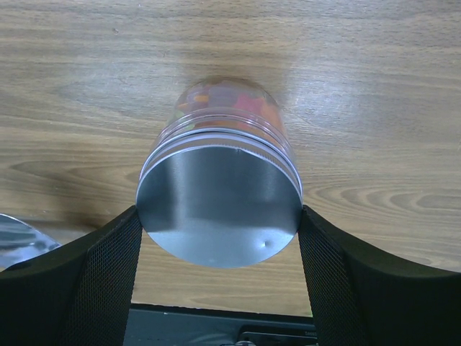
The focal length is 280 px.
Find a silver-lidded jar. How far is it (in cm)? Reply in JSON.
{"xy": [220, 192], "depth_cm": 12.5}
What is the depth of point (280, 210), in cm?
13.1
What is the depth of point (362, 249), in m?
0.087
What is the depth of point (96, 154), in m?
0.213
